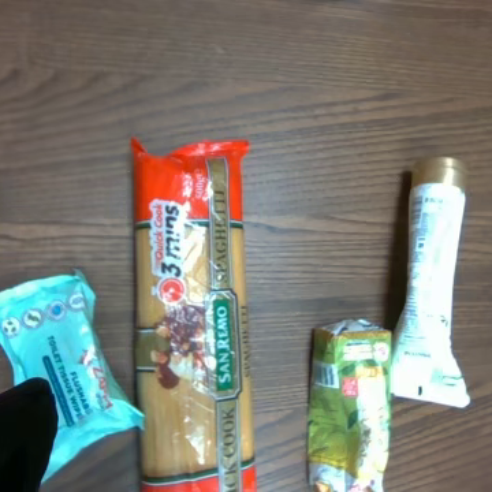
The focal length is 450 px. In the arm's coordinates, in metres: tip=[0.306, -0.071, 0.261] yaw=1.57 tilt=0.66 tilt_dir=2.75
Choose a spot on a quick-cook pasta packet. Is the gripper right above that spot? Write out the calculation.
Quick-cook pasta packet: pixel (192, 306)
Going straight down, the gripper lands at: (187, 339)
Offset right in the picture ≈ 0.003 m
Offset up in the picture ≈ 0.023 m
Picture right, in the arm's axes = (cos(yaw), sin(yaw)) = (cos(1.57), sin(1.57)) = (0.001, 1.000)
Picture up, in the arm's axes = (-sin(yaw), cos(yaw)) = (-1.000, 0.001)
Move = offset right × picture right + offset up × picture up = 0.003 × (0.001, 1.000) + 0.023 × (-1.000, 0.001) = (-0.023, 0.003) m
New position = tip + move = (0.306, -0.071) + (-0.023, 0.003) = (0.283, -0.068) m
Distance to move = √((-0.023)² + 0.003²) = 0.023 m
Lined up (within 0.02 m)? 0.023 ≥ 0.02, so no
